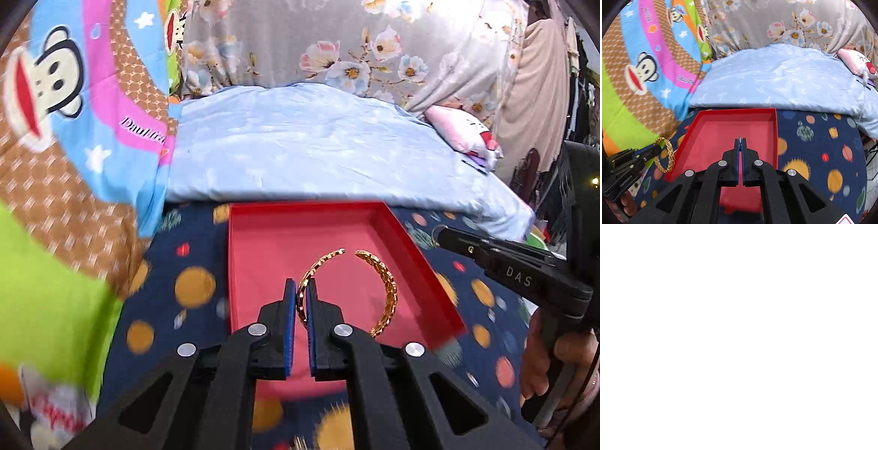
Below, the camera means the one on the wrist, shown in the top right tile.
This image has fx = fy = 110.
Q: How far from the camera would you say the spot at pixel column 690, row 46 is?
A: 0.559 m from the camera.
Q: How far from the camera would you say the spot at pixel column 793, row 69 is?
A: 0.488 m from the camera.
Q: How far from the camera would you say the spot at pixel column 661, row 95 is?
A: 0.405 m from the camera.
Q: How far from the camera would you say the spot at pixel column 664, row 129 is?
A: 0.340 m from the camera.
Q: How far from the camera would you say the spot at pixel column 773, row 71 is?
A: 0.488 m from the camera.
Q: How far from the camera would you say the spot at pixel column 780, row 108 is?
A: 0.321 m from the camera.
